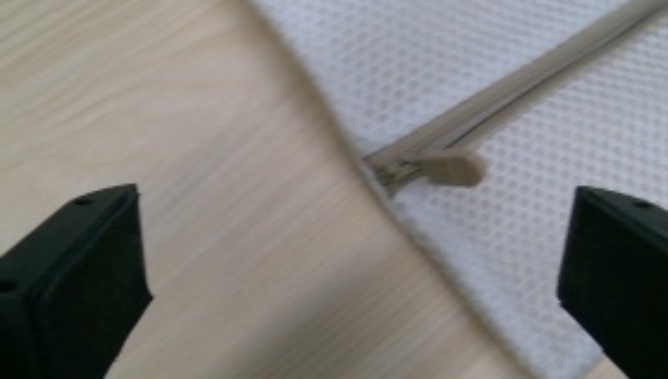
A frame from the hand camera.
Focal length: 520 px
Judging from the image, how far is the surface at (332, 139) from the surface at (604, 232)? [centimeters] 9.4 centimeters
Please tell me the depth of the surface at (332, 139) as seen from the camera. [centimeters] 16.9 centimeters
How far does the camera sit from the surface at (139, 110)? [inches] 6.6 inches
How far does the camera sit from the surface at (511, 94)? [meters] 0.175 meters
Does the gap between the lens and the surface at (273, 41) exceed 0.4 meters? no
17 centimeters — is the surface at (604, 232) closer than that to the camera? yes
